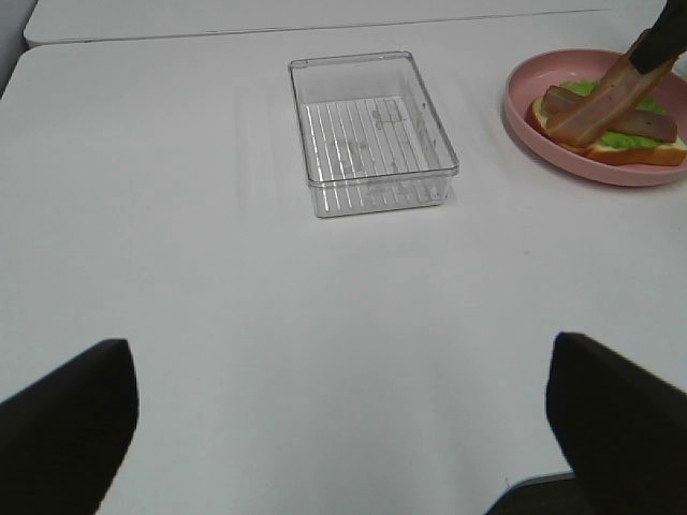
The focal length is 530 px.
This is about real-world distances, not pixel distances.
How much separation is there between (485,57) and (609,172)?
0.24 m

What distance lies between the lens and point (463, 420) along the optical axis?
1.185 feet

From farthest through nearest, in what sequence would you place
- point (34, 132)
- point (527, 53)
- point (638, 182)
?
point (527, 53) > point (34, 132) > point (638, 182)

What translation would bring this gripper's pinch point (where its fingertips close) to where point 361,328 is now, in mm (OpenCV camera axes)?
(15, 41, 286)

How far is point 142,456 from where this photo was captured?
344mm

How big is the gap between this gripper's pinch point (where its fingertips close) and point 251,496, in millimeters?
251

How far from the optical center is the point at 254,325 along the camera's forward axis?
1.336ft

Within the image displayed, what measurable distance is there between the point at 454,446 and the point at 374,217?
0.21m

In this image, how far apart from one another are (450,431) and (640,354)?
159 millimetres

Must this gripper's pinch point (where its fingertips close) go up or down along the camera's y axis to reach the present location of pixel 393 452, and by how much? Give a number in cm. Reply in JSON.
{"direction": "down", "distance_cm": 11.0}

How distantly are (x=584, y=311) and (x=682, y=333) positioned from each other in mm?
71

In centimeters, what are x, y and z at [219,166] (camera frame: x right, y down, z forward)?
(-12.1, -6.7, 52.4)

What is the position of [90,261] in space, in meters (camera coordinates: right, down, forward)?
(-0.209, 0.023, 0.446)

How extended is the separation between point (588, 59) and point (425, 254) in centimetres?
34.2

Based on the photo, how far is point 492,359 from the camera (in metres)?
0.39

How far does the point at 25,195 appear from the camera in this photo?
495 mm

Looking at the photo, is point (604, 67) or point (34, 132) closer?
point (34, 132)

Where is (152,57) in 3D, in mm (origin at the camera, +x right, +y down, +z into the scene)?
(-229, -215, 648)

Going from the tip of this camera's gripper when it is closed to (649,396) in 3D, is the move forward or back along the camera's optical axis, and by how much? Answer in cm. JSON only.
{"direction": "back", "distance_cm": 3.1}

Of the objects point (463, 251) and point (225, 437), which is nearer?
point (225, 437)

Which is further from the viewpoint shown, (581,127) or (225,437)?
(581,127)

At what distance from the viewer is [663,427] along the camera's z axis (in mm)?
83

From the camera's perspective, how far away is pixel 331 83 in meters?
0.58

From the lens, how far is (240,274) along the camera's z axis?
44.0 centimetres

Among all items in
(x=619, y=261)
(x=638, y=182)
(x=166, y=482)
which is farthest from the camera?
(x=638, y=182)

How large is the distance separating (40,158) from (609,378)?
0.56 m

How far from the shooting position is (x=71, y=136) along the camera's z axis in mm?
551
